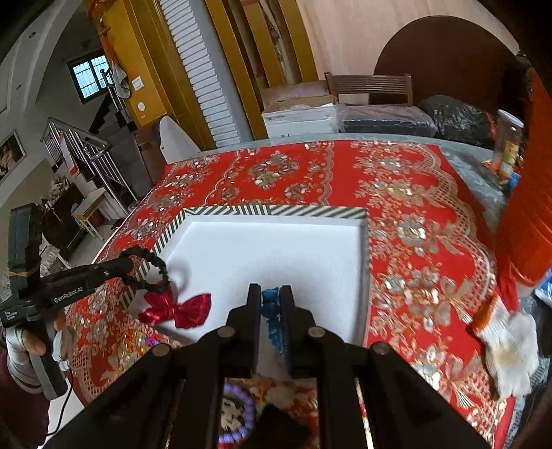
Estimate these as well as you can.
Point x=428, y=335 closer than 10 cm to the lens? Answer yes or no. no
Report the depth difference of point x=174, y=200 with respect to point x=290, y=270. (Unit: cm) 24
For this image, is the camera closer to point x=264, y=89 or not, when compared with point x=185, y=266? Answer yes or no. no
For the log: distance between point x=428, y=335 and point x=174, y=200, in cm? 58
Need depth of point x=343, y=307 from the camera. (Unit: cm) 22
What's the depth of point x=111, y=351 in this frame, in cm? 24
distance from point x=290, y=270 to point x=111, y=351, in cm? 32
